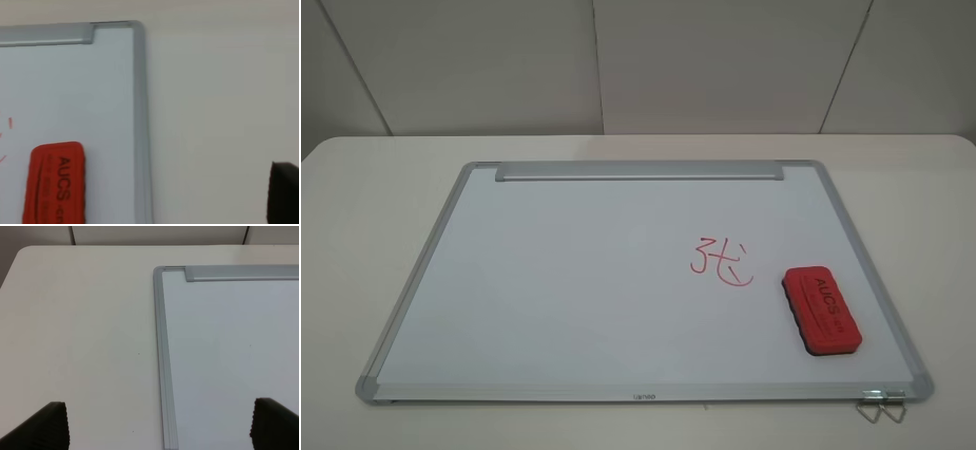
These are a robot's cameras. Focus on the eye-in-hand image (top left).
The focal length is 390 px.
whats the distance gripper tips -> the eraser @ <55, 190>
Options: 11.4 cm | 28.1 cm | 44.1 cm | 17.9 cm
28.1 cm
